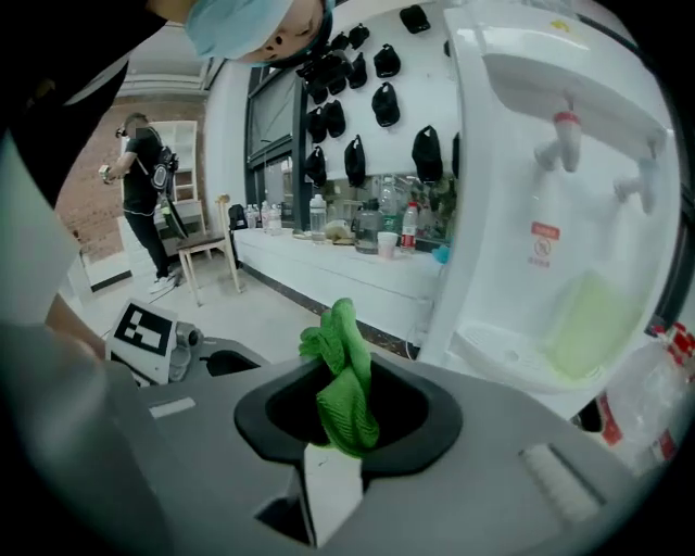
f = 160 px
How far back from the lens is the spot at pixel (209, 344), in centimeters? 15.8 cm
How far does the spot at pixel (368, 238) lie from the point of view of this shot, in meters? 0.646 m
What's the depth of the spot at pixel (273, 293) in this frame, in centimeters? 109.2 cm
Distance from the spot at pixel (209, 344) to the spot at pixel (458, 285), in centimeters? 29.4 cm
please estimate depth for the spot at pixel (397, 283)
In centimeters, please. 54.5 cm
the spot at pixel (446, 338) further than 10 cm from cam yes
